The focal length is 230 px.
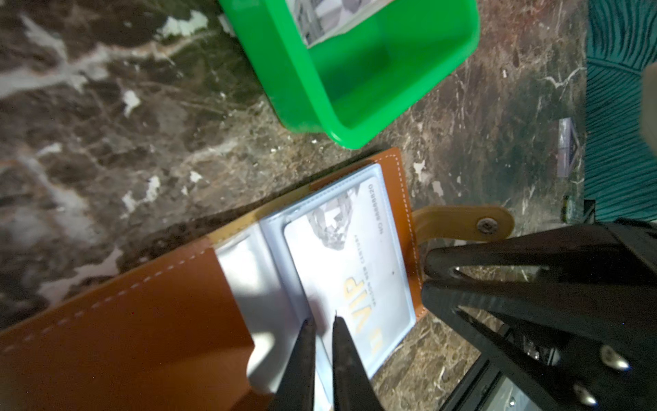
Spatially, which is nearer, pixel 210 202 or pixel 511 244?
pixel 210 202

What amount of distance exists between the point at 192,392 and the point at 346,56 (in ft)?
0.459

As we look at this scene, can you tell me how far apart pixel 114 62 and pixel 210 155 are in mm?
34

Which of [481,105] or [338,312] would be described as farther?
[481,105]

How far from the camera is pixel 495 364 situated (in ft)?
0.355

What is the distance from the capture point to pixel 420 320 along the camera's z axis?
15.8 centimetres

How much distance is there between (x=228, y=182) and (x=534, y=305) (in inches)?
4.94

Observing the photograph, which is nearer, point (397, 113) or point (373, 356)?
point (397, 113)

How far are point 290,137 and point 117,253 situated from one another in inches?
2.73

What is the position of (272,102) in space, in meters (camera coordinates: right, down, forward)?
(-0.019, -0.034, 0.088)

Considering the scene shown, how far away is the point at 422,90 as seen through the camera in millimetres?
81

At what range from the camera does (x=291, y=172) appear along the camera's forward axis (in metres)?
0.099

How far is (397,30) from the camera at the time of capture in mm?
115

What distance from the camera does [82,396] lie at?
6.3cm

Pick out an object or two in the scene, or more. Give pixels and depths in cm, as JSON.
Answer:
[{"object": "card holder", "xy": [124, 320], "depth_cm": 6.6}]

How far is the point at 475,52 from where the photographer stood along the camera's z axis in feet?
0.587

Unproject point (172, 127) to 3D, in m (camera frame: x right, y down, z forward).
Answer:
(-0.049, -0.022, 0.076)

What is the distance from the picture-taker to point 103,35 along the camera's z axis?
0.065 m
